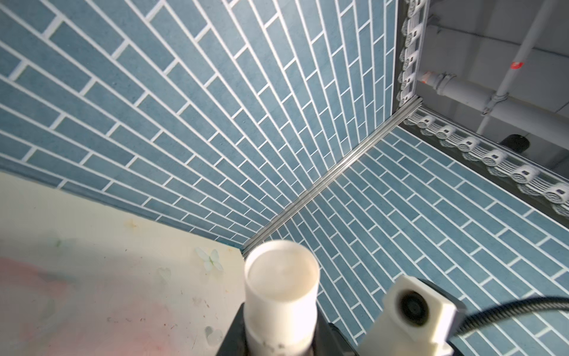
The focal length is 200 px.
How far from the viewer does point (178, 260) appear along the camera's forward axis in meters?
0.534

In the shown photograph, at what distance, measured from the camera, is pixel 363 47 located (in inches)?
21.27

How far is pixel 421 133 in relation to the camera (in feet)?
2.507

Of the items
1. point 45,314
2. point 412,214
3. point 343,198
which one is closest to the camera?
point 45,314

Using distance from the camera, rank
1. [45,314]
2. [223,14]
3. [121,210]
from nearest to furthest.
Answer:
[45,314], [223,14], [121,210]

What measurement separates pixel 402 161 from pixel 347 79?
0.379 meters

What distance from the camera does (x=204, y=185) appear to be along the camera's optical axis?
0.592m

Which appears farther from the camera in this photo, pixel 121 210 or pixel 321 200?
pixel 321 200

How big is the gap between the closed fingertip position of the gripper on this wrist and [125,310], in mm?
397

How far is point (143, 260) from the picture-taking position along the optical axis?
1.469 feet

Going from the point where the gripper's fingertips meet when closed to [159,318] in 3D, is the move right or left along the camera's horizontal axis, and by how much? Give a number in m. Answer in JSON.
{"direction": "left", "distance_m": 0.231}

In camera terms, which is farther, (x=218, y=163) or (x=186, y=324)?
(x=218, y=163)

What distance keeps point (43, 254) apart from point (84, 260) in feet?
0.173

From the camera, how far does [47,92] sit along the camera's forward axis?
1.057 ft

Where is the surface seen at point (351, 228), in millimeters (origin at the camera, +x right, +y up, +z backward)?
(280, -121, -752)

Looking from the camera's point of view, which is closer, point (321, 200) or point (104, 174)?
point (104, 174)

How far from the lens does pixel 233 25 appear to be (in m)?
0.380

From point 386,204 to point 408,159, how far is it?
0.608ft

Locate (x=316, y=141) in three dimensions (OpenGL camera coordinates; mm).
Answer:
(138, 174, -698)

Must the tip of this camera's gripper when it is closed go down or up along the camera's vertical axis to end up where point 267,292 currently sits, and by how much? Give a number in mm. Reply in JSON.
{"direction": "up", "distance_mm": 25}

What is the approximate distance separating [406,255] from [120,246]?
78.9cm

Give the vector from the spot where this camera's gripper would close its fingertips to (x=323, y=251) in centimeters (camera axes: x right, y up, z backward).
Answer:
(17.9, -15.4, -67.4)

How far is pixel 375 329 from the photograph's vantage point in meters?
0.166

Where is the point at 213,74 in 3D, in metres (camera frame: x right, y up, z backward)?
(-0.134, 0.234, -0.417)

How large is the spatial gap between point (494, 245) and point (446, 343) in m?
0.658

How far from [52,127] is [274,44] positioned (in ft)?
1.451

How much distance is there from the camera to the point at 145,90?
0.381m
